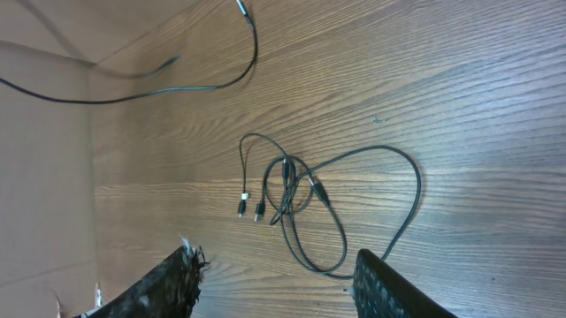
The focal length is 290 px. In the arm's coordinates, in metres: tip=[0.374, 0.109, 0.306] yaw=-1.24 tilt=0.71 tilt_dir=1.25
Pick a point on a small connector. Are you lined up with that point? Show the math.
Small connector: pixel (260, 208)
Going straight down, the gripper lands at: (422, 183)
Error right in the picture: about -0.255 m
Error up in the picture: about -0.062 m
Picture right, in the arm's axes = (cos(yaw), sin(yaw)) = (cos(-1.24), sin(-1.24)) = (0.325, -0.946)
Picture up, in the arm's axes = (-sin(yaw), cos(yaw)) = (0.946, 0.325)
Move = error right * picture right + error up * picture up = -0.255 * (0.325, -0.946) + (-0.062) * (0.946, 0.325) = (-0.142, 0.221) m
Goal = tip + move = (0.374, 0.109) + (-0.142, 0.221) = (0.232, 0.330) m
Distance to move = sqrt((-0.142)^2 + 0.221^2) = 0.263 m
Lined up (within 0.02 m)? 0.263 >= 0.02, so no
